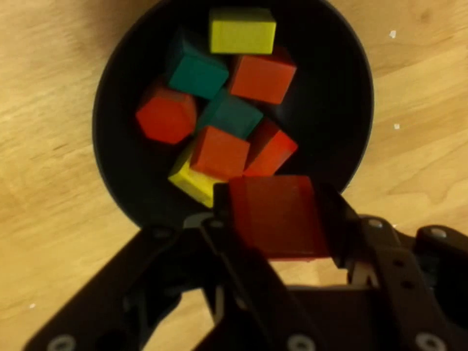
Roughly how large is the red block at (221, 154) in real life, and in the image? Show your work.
Physical span ≈ 3.5 cm
Endpoints: (195, 145), (245, 162)
Span in the image = √((245 - 195)² + (162 - 145)²) = 53 px
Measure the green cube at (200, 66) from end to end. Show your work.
Physical span ≈ 4.1 cm
Endpoints: (166, 55), (227, 76)
Span in the image = √((227 - 166)² + (76 - 55)²) = 65 px
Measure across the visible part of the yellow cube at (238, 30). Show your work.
Physical span ≈ 3.7 cm
Endpoints: (209, 30), (275, 30)
Span in the image = 275 - 209 = 66 px
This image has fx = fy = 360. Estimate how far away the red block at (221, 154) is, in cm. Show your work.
Depth = focal length × physical span / span in the image = 360 × 3.5 / 53 = 23.8 cm
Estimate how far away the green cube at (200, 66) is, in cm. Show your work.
Depth = focal length × physical span / span in the image = 360 × 4.1 / 65 = 22.7 cm
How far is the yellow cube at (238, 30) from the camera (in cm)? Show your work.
Depth = focal length × physical span / span in the image = 360 × 3.7 / 66 = 20.2 cm
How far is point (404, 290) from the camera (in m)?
0.086
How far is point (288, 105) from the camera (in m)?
0.272
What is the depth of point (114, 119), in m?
0.215
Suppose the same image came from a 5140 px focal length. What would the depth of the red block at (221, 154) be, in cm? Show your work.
Depth = focal length × physical span / span in the image = 5140 × 3.5 / 53 = 339.4 cm
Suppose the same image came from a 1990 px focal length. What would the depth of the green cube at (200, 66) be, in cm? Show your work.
Depth = focal length × physical span / span in the image = 1990 × 4.1 / 65 = 125.5 cm
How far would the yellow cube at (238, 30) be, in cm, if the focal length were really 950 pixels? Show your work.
Depth = focal length × physical span / span in the image = 950 × 3.7 / 66 = 53.3 cm
